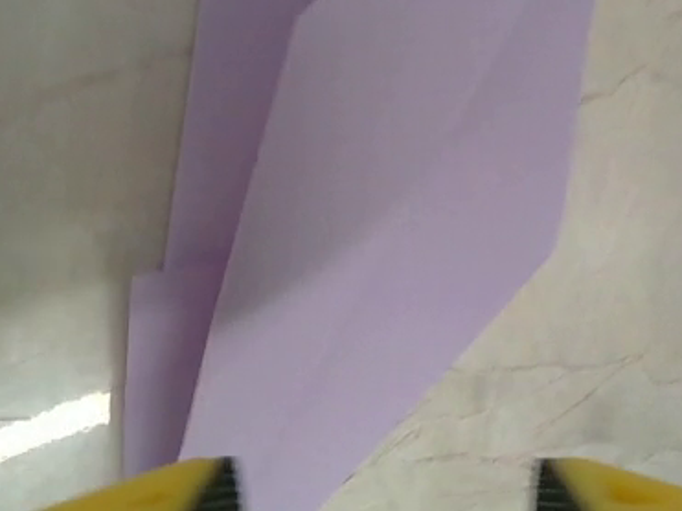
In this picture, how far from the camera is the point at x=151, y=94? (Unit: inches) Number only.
4.8
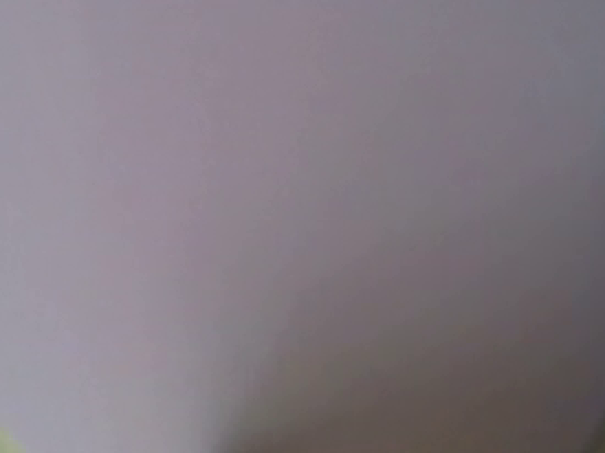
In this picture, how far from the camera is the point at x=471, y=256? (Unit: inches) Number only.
2.8
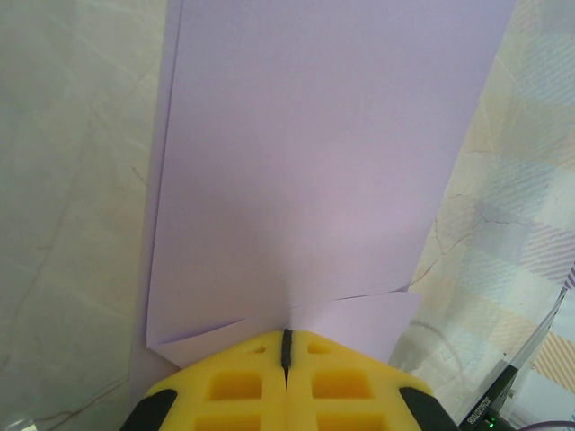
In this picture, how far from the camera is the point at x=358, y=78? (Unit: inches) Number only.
3.0
